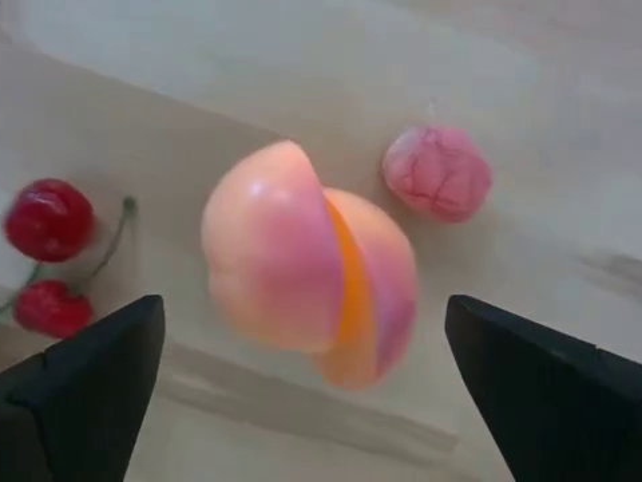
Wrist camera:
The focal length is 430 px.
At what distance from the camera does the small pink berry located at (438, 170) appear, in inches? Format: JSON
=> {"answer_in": 4.5}
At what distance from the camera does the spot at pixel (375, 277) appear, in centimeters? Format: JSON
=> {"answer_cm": 10.7}
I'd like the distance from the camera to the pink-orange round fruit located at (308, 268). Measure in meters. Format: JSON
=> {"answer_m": 0.102}
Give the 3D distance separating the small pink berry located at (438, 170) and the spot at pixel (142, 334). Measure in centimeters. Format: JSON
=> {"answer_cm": 8.1}
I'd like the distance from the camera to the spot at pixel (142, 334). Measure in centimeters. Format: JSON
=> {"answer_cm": 8.6}
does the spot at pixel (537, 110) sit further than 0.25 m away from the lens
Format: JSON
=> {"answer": false}
